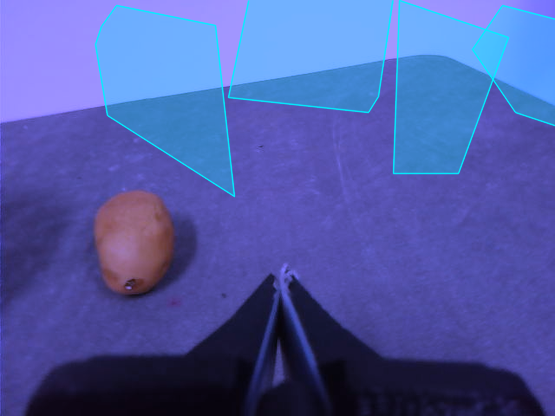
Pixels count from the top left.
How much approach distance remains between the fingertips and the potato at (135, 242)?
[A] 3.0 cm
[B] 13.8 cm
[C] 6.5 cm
B
